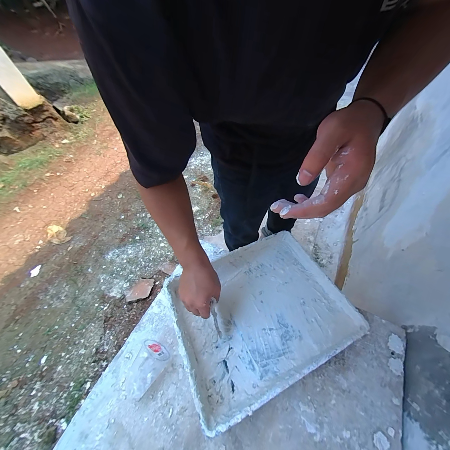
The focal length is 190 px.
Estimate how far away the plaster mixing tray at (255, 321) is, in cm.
43.5
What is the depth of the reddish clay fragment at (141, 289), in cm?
114.4
